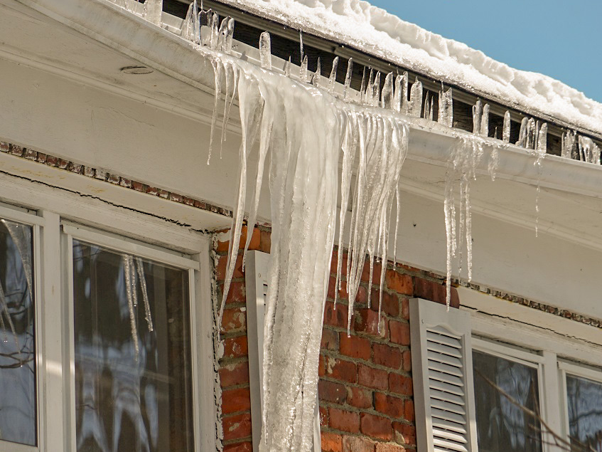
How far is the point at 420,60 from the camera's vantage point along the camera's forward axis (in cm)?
1252

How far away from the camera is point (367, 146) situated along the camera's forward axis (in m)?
10.6

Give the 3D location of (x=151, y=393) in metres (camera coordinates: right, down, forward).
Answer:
(-0.49, 0.55, 10.75)

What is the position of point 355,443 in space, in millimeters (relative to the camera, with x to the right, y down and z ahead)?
(190, 765, 11549)

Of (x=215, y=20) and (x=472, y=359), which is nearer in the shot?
(x=215, y=20)

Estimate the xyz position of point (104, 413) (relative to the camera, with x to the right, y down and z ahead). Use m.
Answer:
(-0.62, 0.59, 10.36)

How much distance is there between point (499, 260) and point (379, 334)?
122 cm

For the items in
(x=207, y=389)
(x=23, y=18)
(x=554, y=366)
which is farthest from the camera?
(x=554, y=366)

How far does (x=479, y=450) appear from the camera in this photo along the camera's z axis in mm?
12608

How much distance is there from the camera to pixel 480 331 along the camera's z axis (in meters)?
12.9

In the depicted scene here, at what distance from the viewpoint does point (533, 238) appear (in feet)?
44.0

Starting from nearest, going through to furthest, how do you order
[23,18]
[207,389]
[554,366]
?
[23,18], [207,389], [554,366]

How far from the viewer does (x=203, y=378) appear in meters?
11.0

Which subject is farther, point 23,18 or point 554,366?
point 554,366

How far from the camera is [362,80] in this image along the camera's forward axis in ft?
38.8

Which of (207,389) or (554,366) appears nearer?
(207,389)

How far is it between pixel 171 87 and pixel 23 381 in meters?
1.16

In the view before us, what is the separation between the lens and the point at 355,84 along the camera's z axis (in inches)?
468

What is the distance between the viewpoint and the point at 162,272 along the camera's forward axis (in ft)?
36.4

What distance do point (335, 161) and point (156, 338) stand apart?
3.13ft

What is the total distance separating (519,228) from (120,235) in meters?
2.88

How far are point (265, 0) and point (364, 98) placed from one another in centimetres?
71

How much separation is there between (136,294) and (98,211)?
1.13 feet
